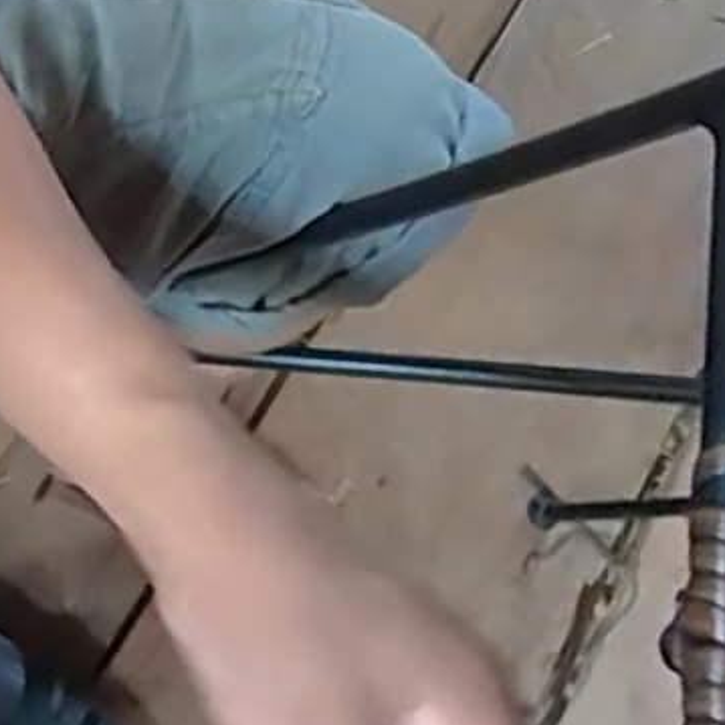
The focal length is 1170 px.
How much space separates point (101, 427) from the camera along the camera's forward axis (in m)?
0.311

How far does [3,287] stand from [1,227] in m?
0.017

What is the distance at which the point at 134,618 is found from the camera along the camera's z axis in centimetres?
81.5

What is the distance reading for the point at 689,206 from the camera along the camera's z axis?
3.346 feet

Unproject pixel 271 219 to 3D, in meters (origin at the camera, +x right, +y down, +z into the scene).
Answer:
(-0.033, -0.052, 0.420)

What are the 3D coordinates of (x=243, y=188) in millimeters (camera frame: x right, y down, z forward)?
(-42, -62, 412)

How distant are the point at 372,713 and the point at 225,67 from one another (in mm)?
223

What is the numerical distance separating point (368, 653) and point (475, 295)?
676 millimetres

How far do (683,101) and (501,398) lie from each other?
2.019 feet

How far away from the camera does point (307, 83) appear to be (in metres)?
0.404

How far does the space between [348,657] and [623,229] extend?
775 millimetres

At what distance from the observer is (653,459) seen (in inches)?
35.57

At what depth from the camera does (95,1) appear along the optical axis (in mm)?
411

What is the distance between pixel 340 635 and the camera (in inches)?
11.13

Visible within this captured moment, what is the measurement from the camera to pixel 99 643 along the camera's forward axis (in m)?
0.815

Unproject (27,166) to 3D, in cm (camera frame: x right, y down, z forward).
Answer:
(-10.1, -5.9, 33.8)

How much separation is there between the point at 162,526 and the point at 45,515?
581 millimetres

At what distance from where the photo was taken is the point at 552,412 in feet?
3.022
